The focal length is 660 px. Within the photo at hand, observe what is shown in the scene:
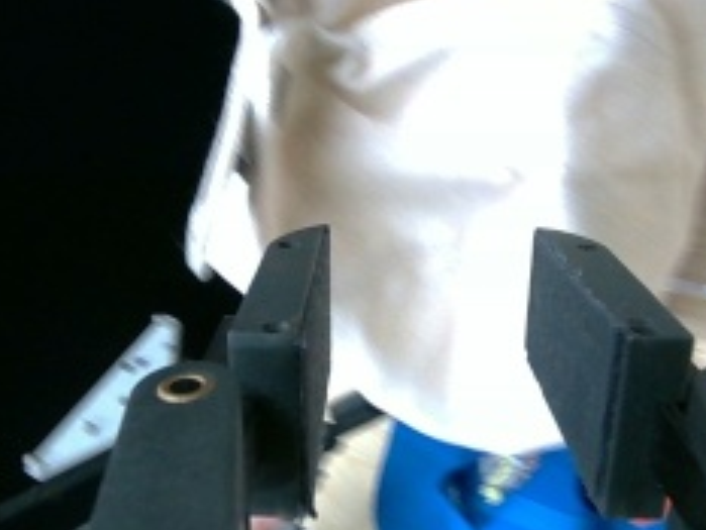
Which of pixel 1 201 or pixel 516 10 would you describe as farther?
pixel 1 201

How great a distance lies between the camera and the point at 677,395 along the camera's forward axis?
2.80 inches

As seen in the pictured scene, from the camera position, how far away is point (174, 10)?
1.24m

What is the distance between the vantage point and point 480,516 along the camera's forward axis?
359mm

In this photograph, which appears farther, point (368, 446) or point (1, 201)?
point (1, 201)

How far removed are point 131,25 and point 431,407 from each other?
1189 mm

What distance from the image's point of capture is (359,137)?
0.18m

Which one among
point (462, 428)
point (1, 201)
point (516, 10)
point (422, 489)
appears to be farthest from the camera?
point (1, 201)

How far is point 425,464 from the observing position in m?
0.40

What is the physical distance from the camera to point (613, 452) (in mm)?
74

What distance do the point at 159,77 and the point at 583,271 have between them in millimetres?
1269

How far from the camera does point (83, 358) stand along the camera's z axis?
1224 mm

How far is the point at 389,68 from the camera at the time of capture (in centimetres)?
16.8

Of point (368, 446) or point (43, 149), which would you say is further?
point (43, 149)

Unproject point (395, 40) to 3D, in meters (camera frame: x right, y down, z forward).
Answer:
(0.011, -0.058, 0.167)

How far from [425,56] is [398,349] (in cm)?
8.4

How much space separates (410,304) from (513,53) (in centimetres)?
7.5

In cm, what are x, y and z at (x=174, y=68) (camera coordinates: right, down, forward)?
(-33.9, -37.6, 125.2)

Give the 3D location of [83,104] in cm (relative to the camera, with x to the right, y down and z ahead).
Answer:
(-47.4, -28.4, 116.4)

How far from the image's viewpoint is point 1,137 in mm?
1093

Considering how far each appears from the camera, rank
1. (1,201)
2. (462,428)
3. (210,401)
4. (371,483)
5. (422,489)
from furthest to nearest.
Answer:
(1,201) > (371,483) > (422,489) > (462,428) > (210,401)

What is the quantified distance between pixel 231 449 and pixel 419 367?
0.14 m

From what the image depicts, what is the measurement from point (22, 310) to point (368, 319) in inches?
43.86
